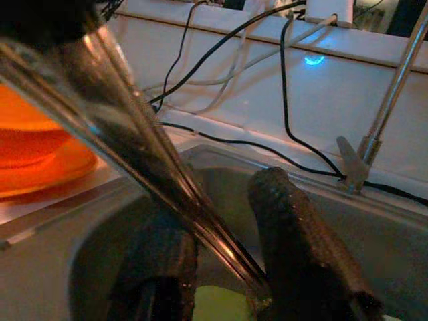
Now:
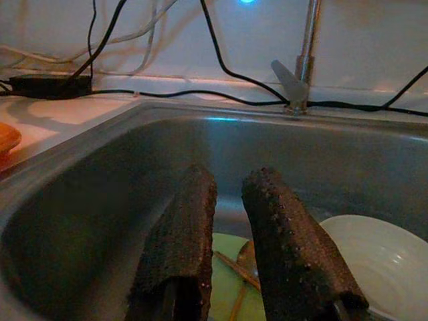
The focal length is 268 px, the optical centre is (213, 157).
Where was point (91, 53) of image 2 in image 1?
[166, 88]
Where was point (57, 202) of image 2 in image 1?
[114, 234]
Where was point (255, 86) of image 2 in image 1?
[311, 153]
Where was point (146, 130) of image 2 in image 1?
[200, 174]
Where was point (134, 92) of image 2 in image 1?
[193, 131]
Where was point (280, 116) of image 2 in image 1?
[332, 189]
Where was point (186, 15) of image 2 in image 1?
[261, 74]
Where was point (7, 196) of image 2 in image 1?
[81, 224]
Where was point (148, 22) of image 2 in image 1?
[225, 75]
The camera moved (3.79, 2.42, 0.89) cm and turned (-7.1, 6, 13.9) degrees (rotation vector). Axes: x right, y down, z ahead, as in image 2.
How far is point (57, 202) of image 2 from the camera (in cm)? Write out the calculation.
In image 1: (114, 234)
Lens distortion: small
Without the rotation = (114, 234) rotated by (7.1, -6, -13.9) degrees = (103, 227)
Shift in x = 103 - 57 = 46 px
Pixels from centre = 103 - 213 = -110 px
Depth = (focal length · move right - pixels from centre · move ahead) / shift = (268 · 3.79 - (-110) · 0.89) / 46 = (1015.72 - (-97.9)) / 46 = 1113.62 / 46 = 24.2 cm
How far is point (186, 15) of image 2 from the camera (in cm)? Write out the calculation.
In image 1: (261, 74)
Lens distortion: small
Without the rotation = (261, 74) rotated by (7.1, -6, -13.9) degrees = (208, 31)
Shift in x = 208 - 186 = 22 px
Pixels from centre = 208 - 213 = -5 px
Depth = (focal length · move right - pixels from centre · move ahead) / shift = (268 · 3.79 - (-5) · 0.89) / 22 = (1015.72 - (-4.45)) / 22 = 1020.17 / 22 = 46.4 cm
